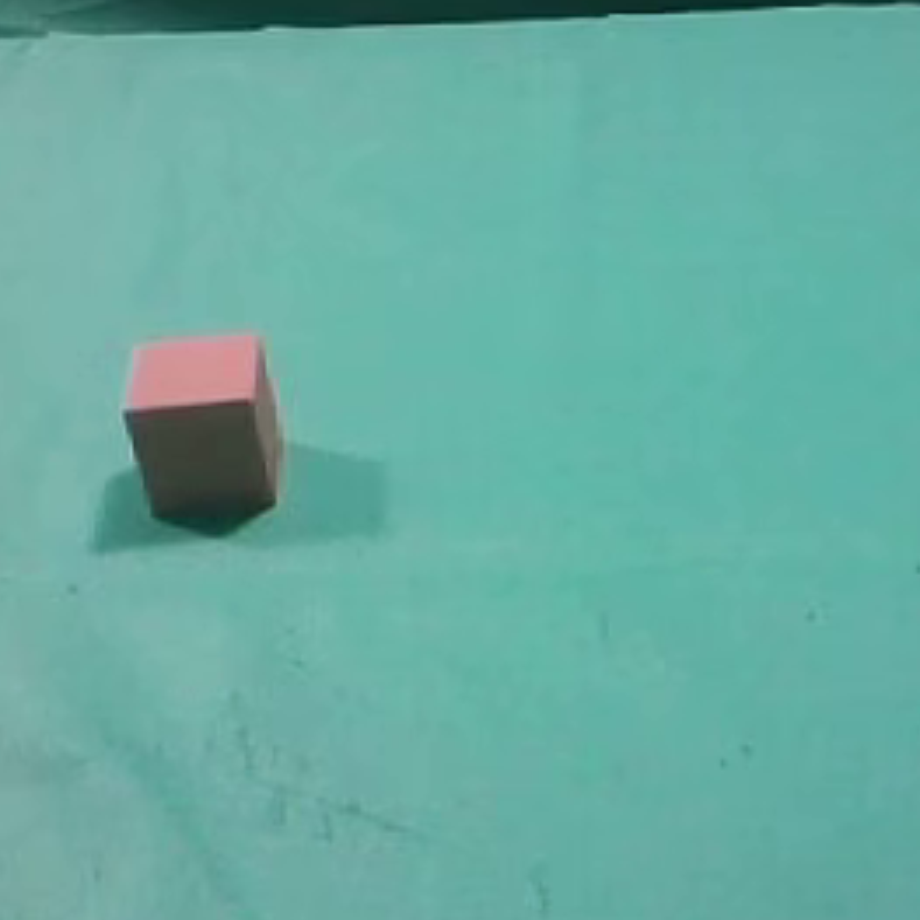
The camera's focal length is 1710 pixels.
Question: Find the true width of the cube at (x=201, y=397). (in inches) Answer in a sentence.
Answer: The cube at (x=201, y=397) has a width of 1.3in.

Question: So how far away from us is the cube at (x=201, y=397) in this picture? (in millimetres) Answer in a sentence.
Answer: Relative to the camera, the cube at (x=201, y=397) sits at a depth of 394mm.

